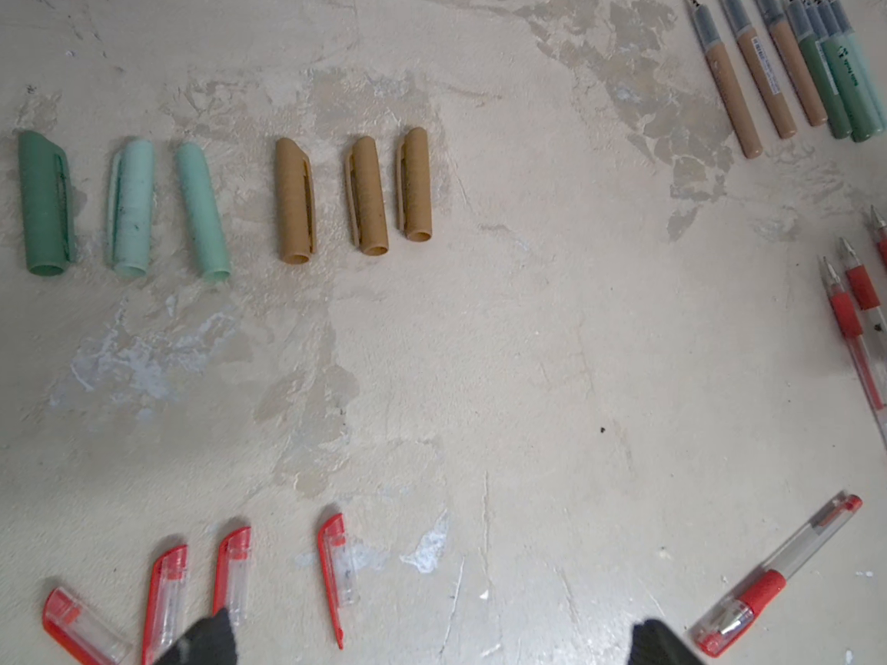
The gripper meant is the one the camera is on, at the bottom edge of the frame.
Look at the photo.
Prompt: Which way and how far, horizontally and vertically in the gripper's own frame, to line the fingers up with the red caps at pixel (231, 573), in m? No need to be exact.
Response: left 0.08, down 0.08

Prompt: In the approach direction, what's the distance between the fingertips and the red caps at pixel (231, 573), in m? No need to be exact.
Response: 0.09

